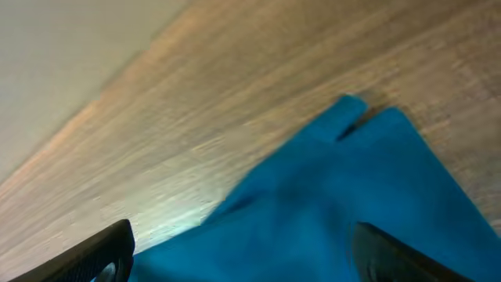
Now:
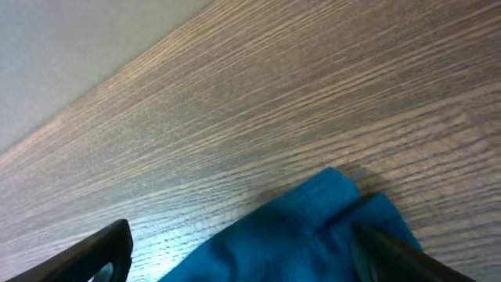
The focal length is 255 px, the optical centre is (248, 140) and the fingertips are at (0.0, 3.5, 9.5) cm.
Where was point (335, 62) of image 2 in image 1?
[335, 17]
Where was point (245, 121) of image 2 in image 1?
[264, 76]
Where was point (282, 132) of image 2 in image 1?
[298, 80]
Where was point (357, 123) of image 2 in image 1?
[360, 62]
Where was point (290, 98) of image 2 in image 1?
[301, 51]
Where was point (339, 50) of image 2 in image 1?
[337, 7]
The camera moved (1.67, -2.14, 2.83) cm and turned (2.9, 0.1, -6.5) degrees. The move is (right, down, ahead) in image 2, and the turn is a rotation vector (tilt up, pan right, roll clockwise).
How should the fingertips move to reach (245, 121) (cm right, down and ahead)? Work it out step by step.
In image 1: (264, 76)
Lens distortion: small
Corrected for the turn = (264, 76) rotated by (-2.9, -0.1, 6.5) degrees = (270, 92)
Shift in y = 92 - 121 = -29 px
Pixels from centre = 92 - 140 = -48 px
Depth = (focal length · move down - pixels from centre · move ahead) / shift = (255 · (-2.14) - (-48) · 2.83) / (-29) = (-545.7 - (-135.84)) / (-29) = -409.86 / (-29) = 14.1 cm
Right of the camera = (x - centre x) · depth / focal length = (245 - 248) · 14.1 / 255 = -0.2 cm
Down from the camera = (y - centre y) · depth / focal length = (121 - 140) · 14.1 / 255 = -1.1 cm
From the fingertips = (right, down, depth) - fingertips = (-0.2, -1.1, 14.1) - (0.0, 3.5, 9.5) = (-0.2, -4.6, 4.6) cm
Is that point where the fingertips would close? no
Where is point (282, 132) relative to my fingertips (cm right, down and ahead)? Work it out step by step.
In image 1: (298, 80)
Lens distortion: small
Corrected for the turn = (298, 80) rotated by (-2.9, -0.1, 6.5) degrees = (303, 99)
Shift in y = 99 - 132 = -33 px
Pixels from centre = 99 - 140 = -41 px
Depth = (focal length · move down - pixels from centre · move ahead) / shift = (255 · (-2.14) - (-41) · 2.83) / (-33) = (-545.7 - (-116.03)) / (-33) = -429.67 / (-33) = 13.0 cm
Right of the camera = (x - centre x) · depth / focal length = (282 - 248) · 13.0 / 255 = 1.7 cm
Down from the camera = (y - centre y) · depth / focal length = (132 - 140) · 13.0 / 255 = -0.4 cm
From the fingertips = (right, down, depth) - fingertips = (1.7, -0.4, 13.0) - (0.0, 3.5, 9.5) = (1.7, -3.9, 3.5) cm
Is that point where the fingertips would close? no
